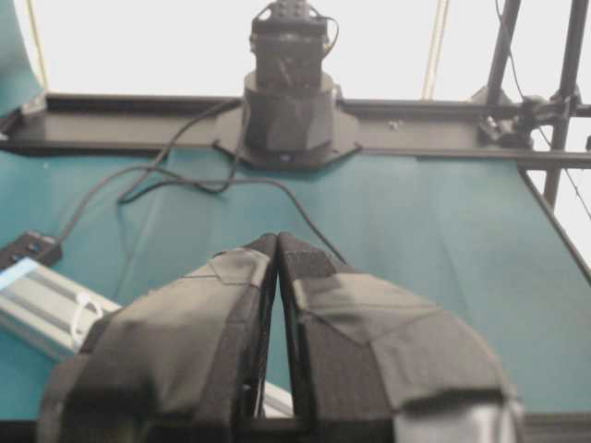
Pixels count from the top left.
the spot at pixel (535, 149) depth (from camera) (cm): 84
shallower of the spot at pixel (170, 35) and the spot at pixel (17, 316): spot at pixel (17, 316)
camera range to the spot at pixel (185, 256) (cm): 62
